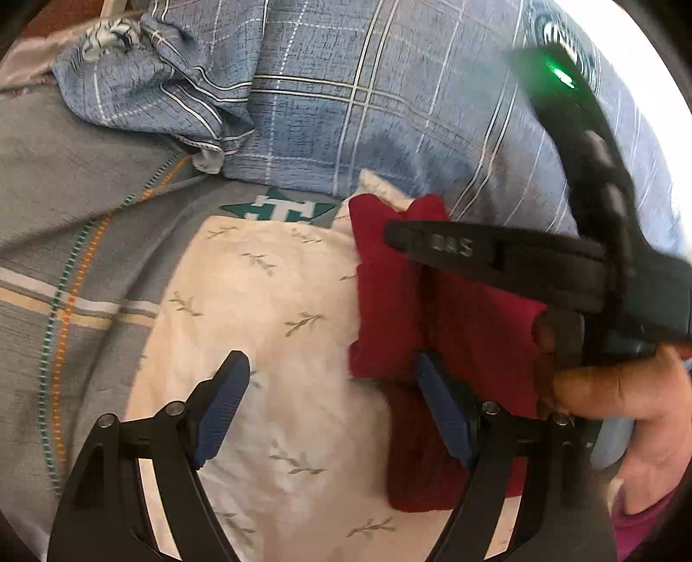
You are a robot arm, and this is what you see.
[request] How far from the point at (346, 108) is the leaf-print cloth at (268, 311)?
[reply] ~0.192 m
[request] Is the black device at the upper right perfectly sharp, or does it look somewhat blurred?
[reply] Somewhat blurred
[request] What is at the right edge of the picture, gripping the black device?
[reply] A person's hand
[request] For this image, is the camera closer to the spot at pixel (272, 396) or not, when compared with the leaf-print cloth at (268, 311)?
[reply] yes
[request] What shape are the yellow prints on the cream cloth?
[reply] The prints on the cream cloth are green, not yellow, and look like small leafy sprigs.
